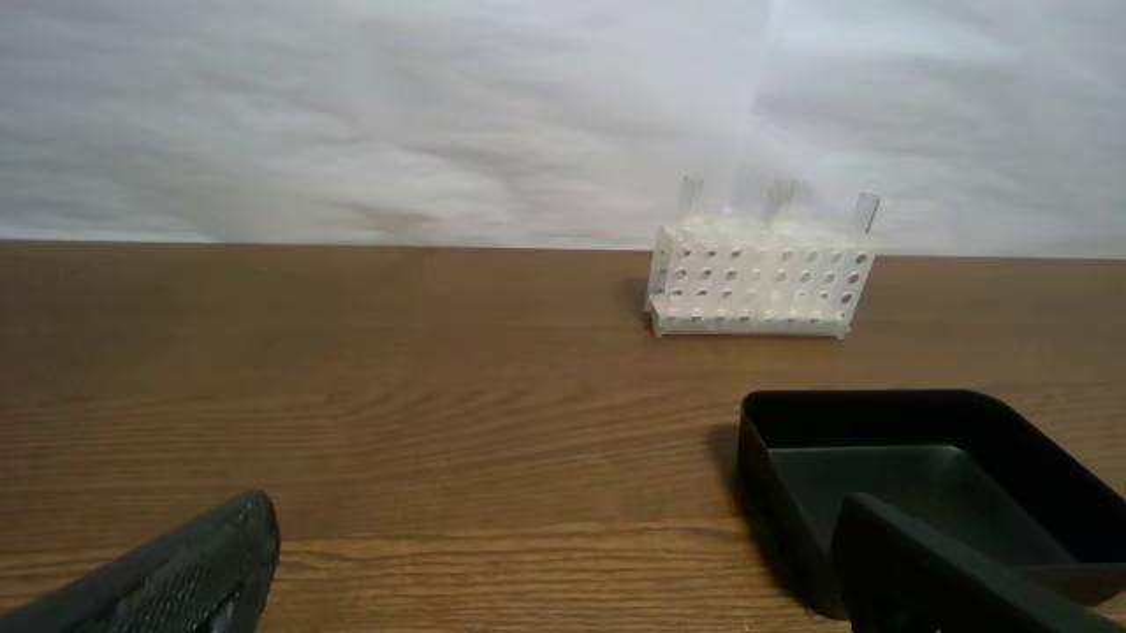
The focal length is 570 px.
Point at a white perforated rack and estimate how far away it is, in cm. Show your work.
Position in the image: (764, 275)
Endpoints: (654, 257), (874, 261)
Apparent size = √((874 - 654)² + (261 - 257)²) = 220 px
Real size ≈ 18.2 cm
Distance = focal length · real size / apparent size = 570 · 18.2 / 220 = 47.2 cm
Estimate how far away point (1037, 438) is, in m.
0.341
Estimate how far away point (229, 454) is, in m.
0.340
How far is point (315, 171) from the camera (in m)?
0.574
